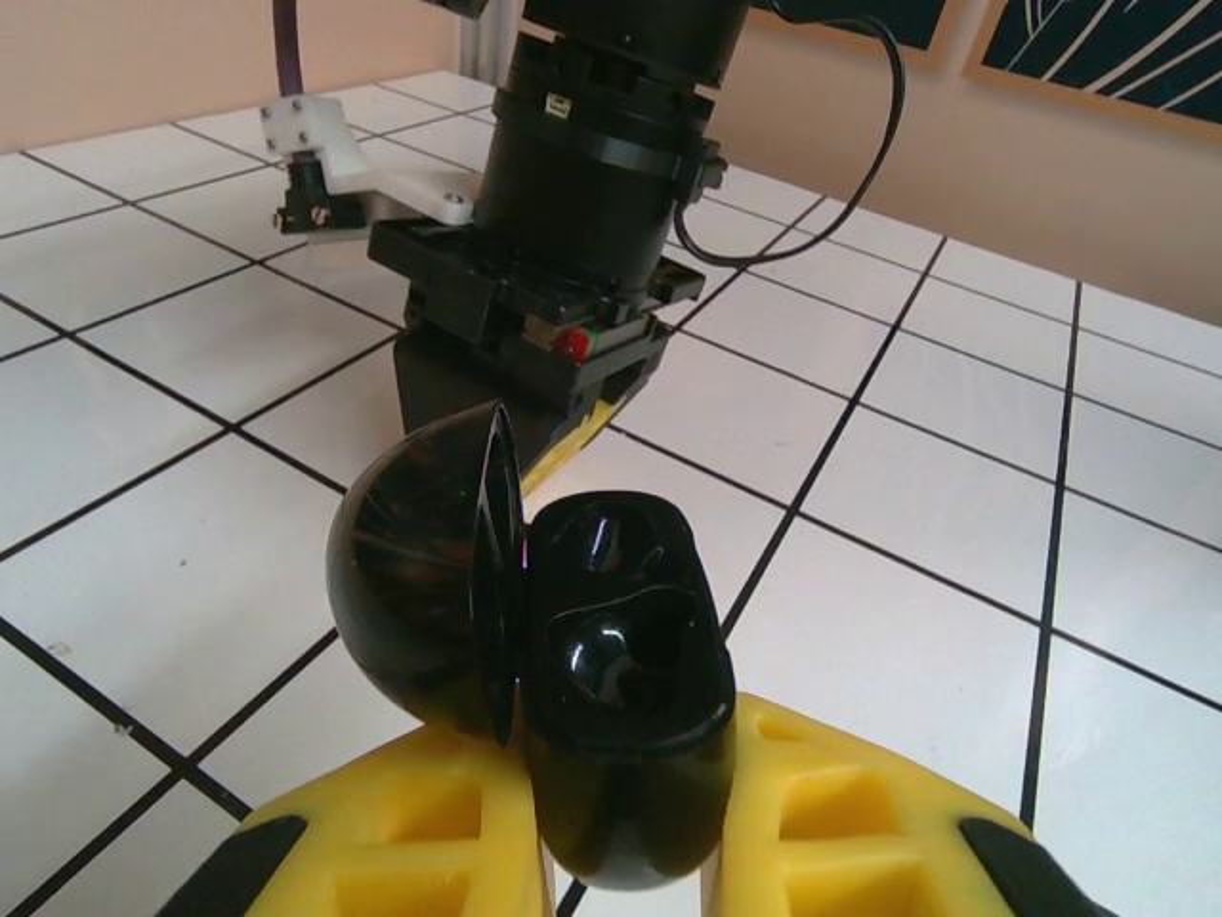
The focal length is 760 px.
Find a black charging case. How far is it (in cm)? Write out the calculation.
Position in the image: (579, 619)
Endpoints: (381, 458), (728, 791)
Size in pixels = sqrt((728 - 381)**2 + (791 - 458)**2) = 481 px
Physical size ~ 4.6 cm
Distance = focal length * physical size / size in pixels = 760 * 4.6 / 481 = 7.3 cm
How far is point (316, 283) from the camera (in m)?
0.39
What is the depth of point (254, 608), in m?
0.23
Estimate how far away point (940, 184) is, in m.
0.63
